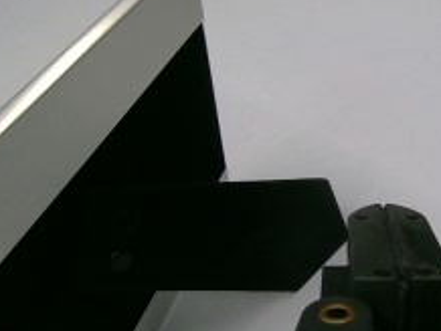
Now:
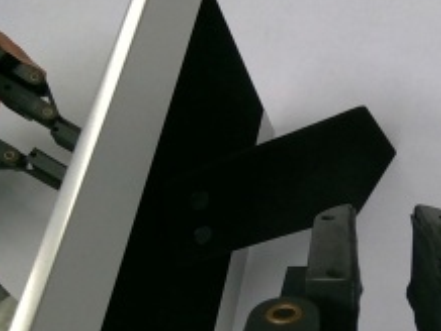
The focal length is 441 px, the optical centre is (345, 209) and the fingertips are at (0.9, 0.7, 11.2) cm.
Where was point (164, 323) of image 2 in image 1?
out of view
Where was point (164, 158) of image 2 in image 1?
[101, 163]
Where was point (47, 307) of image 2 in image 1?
out of view
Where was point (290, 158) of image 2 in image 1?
[240, 208]
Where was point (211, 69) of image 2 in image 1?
[181, 101]
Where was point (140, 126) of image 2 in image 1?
[84, 116]
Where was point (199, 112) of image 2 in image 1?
[154, 134]
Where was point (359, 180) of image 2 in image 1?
[305, 253]
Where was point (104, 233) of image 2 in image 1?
out of view
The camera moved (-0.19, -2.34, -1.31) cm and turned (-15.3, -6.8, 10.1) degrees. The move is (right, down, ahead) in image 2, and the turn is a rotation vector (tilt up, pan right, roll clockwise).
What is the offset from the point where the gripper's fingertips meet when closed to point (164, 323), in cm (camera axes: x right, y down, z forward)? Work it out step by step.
In image 1: out of view, so can't triangulate
Depth by eye ≈ 18.3 cm
Right of the camera = (x − centre x) × depth ÷ focal length = (164 − 345) × 18.3 ÷ 441 = -7.5 cm
Down from the camera = (y − centre y) × depth ÷ focal length = (323 − 209) × 18.3 ÷ 441 = 4.7 cm
From the fingertips = (right, down, depth) − fingertips = (-7.5, 4.7, 18.3) − (0.9, 0.7, 11.2) = (-8.4, 4.0, 7.1) cm
Between the fingers? no
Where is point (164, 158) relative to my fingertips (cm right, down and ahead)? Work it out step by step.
In image 1: (101, 163)
Lens distortion: small
Without the rotation = (101, 163) rotated by (15.3, 6.8, -10.1) degrees = (141, 85)
Disparity in y = 85 − 158 = -73 px
Pixels from centre = 85 − 209 = -124 px
Depth = (focal length × move down − pixels from centre × move ahead) ÷ disparity = (441 × (-2.34) − (-124) × (-1.31)) ÷ (-73) = (-1031.94 − 162.44) ÷ (-73) = -1194.38 ÷ (-73) = 16.4 cm
Right of the camera = (x − centre x) × depth ÷ focal length = (164 − 345) × 16.4 ÷ 441 = -6.7 cm
Down from the camera = (y − centre y) × depth ÷ focal length = (158 − 209) × 16.4 ÷ 441 = -1.9 cm
From the fingertips = (right, down, depth) − fingertips = (-6.7, -1.9, 16.4) − (0.9, 0.7, 11.2) = (-7.6, -2.6, 5.2) cm
Between the fingers? no
